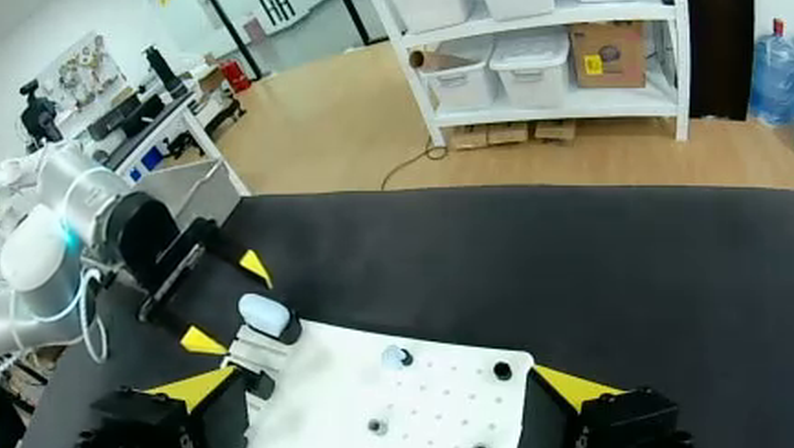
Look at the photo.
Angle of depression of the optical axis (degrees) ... 40 deg
